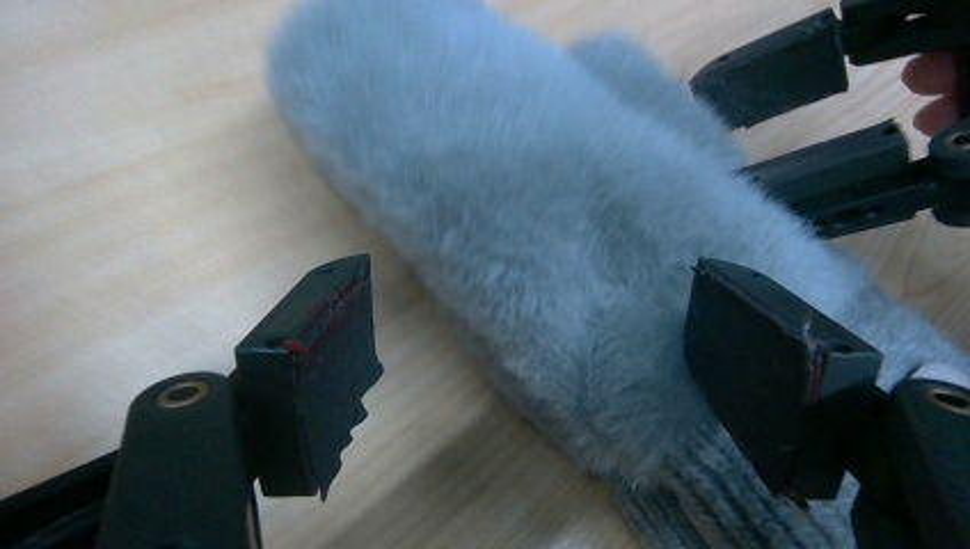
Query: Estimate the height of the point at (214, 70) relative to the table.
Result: It's 0 millimeters up.
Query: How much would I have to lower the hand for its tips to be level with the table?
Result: The drop is 42 millimeters.
